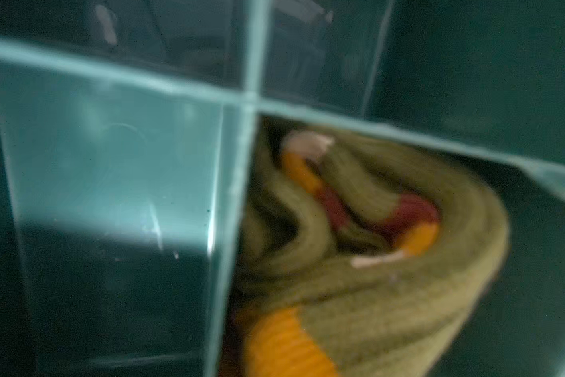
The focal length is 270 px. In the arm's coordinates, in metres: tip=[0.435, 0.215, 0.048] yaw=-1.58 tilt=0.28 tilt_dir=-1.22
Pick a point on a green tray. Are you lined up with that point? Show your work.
Green tray: at (117, 170)
Going straight down, the gripper lands at: (288, 285)
Error right in the image ~ -0.057 m
Error up in the image ~ 0.056 m
Image right, in the arm's axes = (cos(yaw), sin(yaw)) = (cos(-1.58), sin(-1.58)) = (-0.009, -1.000)
Image up, in the arm's axes = (-sin(yaw), cos(yaw)) = (1.000, -0.009)
Move = error right * image right + error up * image up = -0.057 * (-0.009, -1.000) + 0.056 * (1.000, -0.009) = (0.057, 0.056) m
Target = tip + move = (0.435, 0.215) + (0.057, 0.056) = (0.492, 0.271) m
Distance to move = sqrt(0.057**2 + 0.056**2) = 0.080 m
Lined up (within 0.02 m)? 0.080 >= 0.02, so no
